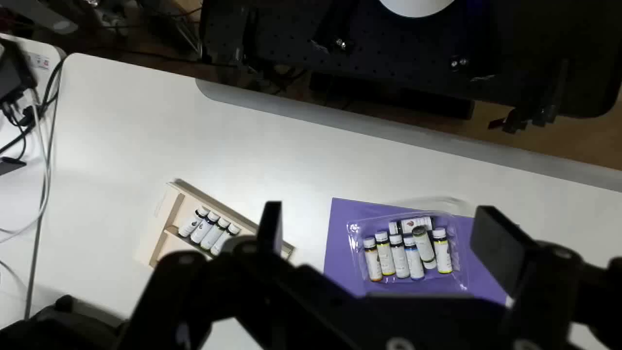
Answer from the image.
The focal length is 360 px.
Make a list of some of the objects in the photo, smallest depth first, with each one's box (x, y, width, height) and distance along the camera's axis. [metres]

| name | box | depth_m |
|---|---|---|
| small white labeled bottle | [411, 226, 25, 43] | 0.614 |
| small white labeled bottle | [432, 228, 20, 46] | 0.622 |
| small white labeled bottle | [403, 235, 22, 45] | 0.630 |
| small white labeled bottle | [389, 235, 21, 44] | 0.633 |
| small white labeled bottle | [375, 231, 21, 45] | 0.638 |
| small white labeled bottle | [363, 237, 20, 44] | 0.646 |
| clear plastic tray | [347, 210, 121, 81] | 0.668 |
| purple sheet | [324, 198, 182, 106] | 0.680 |
| small white labeled bottle | [210, 224, 31, 32] | 0.692 |
| small white labeled bottle | [200, 218, 30, 32] | 0.697 |
| small white labeled bottle | [178, 207, 30, 30] | 0.702 |
| small white labeled bottle | [190, 211, 30, 33] | 0.704 |
| wooden box | [135, 180, 159, 87] | 0.716 |

